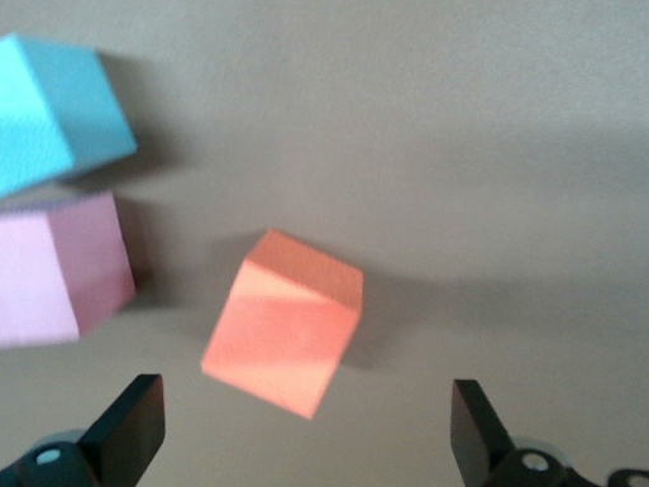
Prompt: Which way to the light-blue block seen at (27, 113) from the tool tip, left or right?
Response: left

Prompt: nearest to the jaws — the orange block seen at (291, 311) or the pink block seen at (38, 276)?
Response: the orange block

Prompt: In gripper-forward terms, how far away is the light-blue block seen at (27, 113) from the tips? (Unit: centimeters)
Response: 5.7 centimetres

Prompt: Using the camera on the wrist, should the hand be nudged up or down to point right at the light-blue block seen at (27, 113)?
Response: up

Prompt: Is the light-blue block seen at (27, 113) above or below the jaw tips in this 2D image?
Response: above

